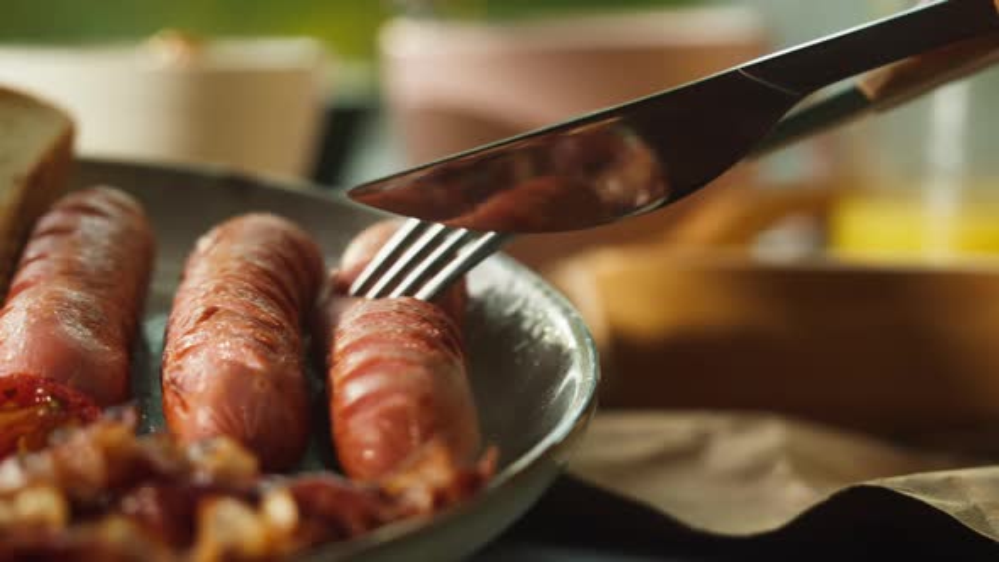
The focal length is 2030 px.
The metal fork @ 424,259 is how far from the camera? I need it in mm.
Answer: 440
Depth estimate for the fork tine @ 461,264, please. I need it in mm.
Answer: 440
From the fork tine @ 461,264, how far is the browned sausage @ 395,373? I need it in mm.
Answer: 72
Camera-to-browned sausage @ 395,373 range? I need it in mm.
Answer: 371
From where the camera sits, does the spot at pixel 408,341 lie nearer than the spot at pixel 959,358? (yes/no)
Answer: Yes
In this picture, how far from the camera is the spot at pixel 283,452? I need it in mm.
Answer: 376
